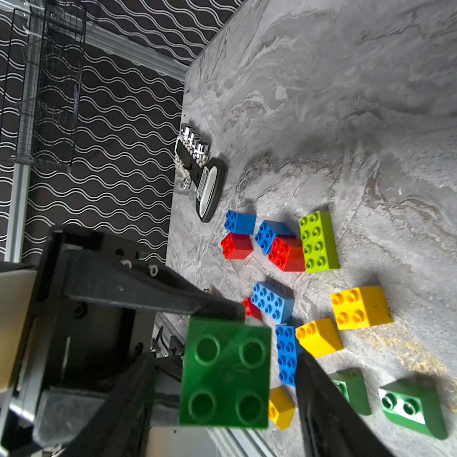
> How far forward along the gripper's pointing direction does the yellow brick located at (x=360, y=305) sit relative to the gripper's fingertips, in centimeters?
11.2 cm
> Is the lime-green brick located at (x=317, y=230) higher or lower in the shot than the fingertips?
Higher
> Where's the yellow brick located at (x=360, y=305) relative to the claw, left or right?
Right
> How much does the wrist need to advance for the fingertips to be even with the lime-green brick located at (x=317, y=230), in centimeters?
19.8 cm
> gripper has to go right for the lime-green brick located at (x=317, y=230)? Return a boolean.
True
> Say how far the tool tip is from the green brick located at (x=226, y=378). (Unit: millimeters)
4 mm
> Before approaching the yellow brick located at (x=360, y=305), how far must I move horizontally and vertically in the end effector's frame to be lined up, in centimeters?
Right: 11.8 cm, then down: 7.4 cm
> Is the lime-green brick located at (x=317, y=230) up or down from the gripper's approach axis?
Down
